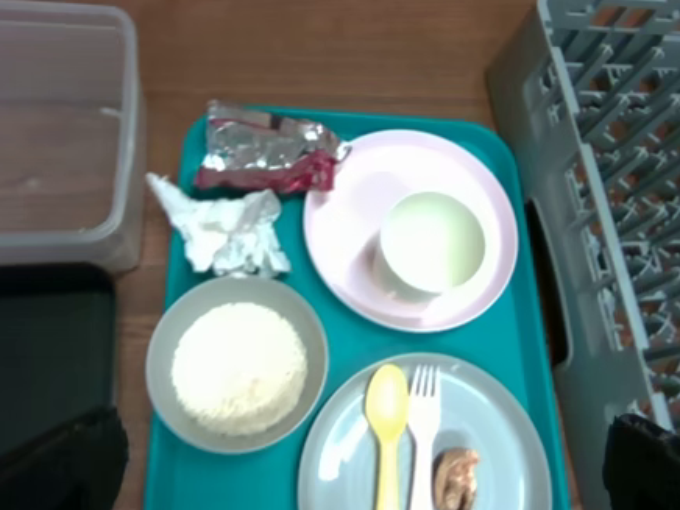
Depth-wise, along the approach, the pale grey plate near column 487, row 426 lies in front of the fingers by 9 inches.
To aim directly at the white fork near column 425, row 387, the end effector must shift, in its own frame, down.
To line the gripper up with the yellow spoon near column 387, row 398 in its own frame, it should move 1 inch to the right and 8 inches down.
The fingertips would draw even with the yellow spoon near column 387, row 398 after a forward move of 9 inches.
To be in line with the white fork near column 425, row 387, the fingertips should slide 2 inches to the right.
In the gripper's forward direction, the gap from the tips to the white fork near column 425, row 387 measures 9 inches.
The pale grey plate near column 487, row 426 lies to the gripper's right.
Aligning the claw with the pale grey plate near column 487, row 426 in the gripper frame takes 4 inches to the right and 9 inches down.
